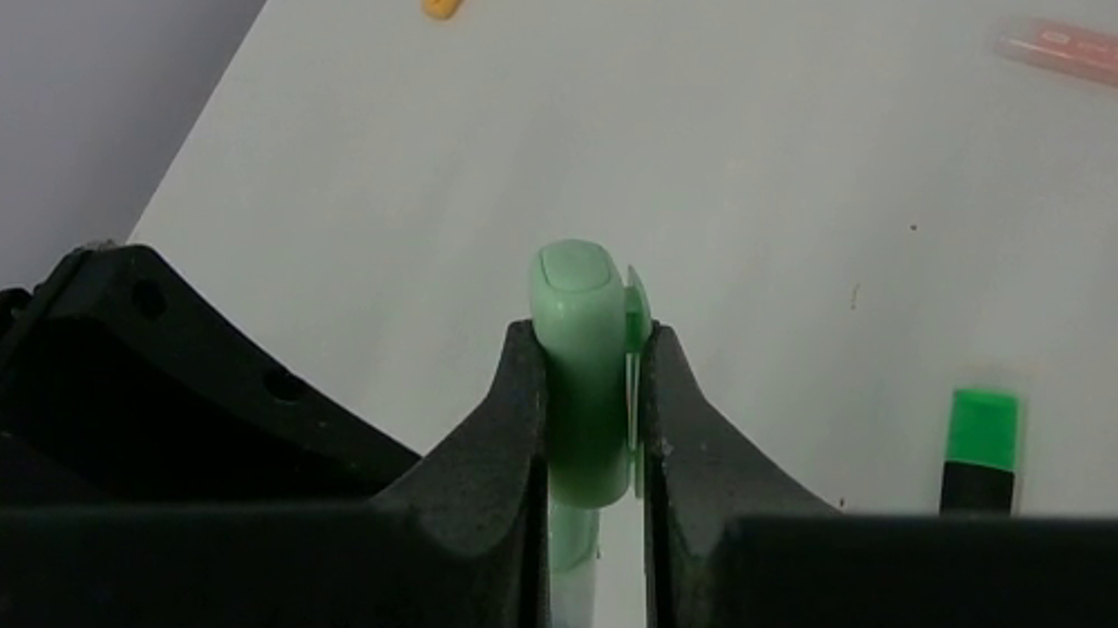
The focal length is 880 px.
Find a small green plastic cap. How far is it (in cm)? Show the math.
Position in the image: (982, 412)
Edge pixels: (980, 465), (990, 389)
Apparent size = √((990 - 980)² + (465 - 389)²) = 77 px
Physical size ≈ 3.2 cm
Distance from the camera = focal length · physical size / apparent size = 880 · 3.2 / 77 = 36.6 cm
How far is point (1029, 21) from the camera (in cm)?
45.3
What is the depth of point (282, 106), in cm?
64.3
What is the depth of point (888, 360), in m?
0.406
